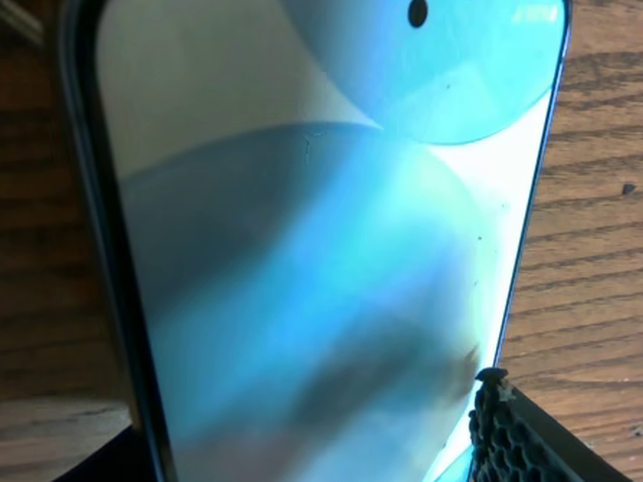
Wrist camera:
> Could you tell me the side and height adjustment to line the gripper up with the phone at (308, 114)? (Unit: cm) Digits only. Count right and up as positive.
[-0.2, +5.9]
